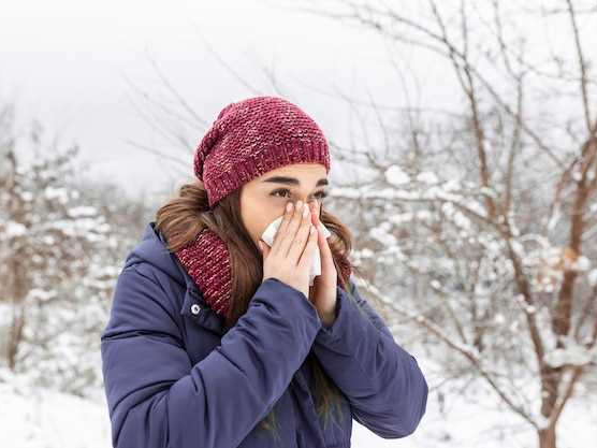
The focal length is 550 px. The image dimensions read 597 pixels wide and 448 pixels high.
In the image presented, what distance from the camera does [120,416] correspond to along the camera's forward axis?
3.00 ft

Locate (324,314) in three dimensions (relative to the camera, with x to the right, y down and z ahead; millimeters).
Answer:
(54, 184, 1122)

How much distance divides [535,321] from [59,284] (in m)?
7.72

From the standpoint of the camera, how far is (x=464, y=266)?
4.38m

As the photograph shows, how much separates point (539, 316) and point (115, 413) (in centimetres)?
342

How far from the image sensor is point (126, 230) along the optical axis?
30.0ft

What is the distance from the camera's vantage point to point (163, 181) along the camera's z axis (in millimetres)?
3564

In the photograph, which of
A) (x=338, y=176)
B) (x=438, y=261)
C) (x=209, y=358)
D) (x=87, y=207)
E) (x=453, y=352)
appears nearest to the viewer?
(x=209, y=358)

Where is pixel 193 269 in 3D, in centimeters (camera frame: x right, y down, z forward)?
(-21, 9, 109)

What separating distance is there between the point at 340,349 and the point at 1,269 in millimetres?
9509

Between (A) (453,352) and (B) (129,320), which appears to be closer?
(B) (129,320)

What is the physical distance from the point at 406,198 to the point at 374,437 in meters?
1.35

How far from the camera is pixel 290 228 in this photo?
1052 millimetres

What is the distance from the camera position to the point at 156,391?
92 cm

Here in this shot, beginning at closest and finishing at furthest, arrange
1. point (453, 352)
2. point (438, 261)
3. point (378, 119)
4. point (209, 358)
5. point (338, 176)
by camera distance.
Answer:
1. point (209, 358)
2. point (378, 119)
3. point (338, 176)
4. point (438, 261)
5. point (453, 352)

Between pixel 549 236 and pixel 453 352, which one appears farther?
pixel 453 352

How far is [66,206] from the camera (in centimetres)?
877

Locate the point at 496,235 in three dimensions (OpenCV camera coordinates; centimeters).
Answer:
(132, 8, 366)

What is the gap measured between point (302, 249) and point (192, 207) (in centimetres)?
32

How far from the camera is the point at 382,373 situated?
111cm

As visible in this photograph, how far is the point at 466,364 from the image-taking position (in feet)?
13.0

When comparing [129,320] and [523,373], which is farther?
[523,373]

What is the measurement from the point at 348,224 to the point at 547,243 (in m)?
1.30
